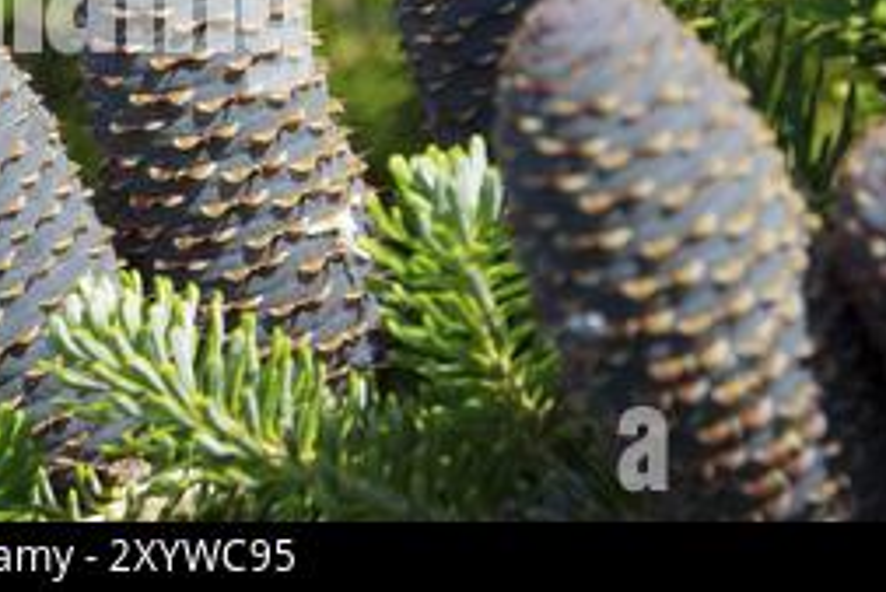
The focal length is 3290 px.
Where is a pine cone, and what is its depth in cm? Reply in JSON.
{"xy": [670, 250], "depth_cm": 38.4}
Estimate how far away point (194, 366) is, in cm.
41.9
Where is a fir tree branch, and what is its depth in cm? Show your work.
Position in the image: (278, 422)
Edges: (61, 359), (593, 492)
Span in the image = sqrt((593 - 61)**2 + (492 - 359)**2) = 548 px
Physical span ~ 7.0 cm
Depth = focal length * physical span / span in the image = 3290 * 7.0 / 548 = 42.0 cm
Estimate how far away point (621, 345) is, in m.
0.388
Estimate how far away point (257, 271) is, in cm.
45.0
